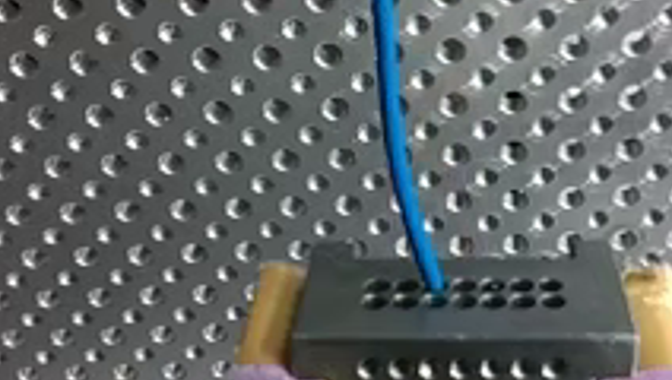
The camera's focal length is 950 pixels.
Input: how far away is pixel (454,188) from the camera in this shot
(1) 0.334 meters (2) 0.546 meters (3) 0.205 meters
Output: 1
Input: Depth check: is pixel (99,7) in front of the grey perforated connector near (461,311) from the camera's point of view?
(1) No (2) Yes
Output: 1
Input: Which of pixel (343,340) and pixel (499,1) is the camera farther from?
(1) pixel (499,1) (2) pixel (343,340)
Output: 1
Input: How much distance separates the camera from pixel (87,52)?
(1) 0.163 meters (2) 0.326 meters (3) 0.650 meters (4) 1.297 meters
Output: 2
